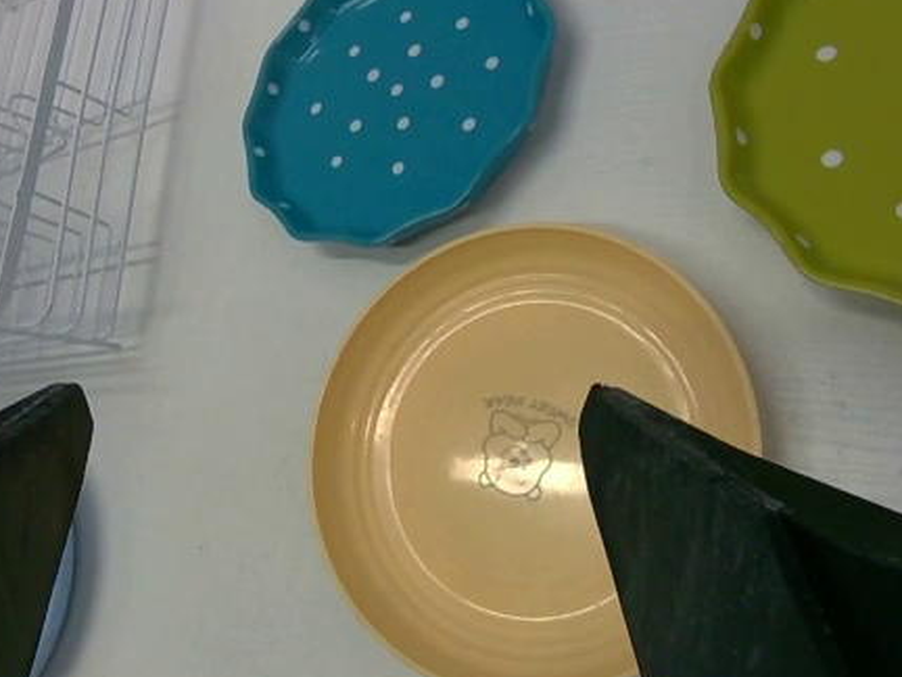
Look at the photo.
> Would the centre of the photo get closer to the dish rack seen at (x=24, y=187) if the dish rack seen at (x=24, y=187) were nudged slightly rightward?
Yes
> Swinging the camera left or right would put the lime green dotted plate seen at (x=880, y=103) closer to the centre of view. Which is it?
Right
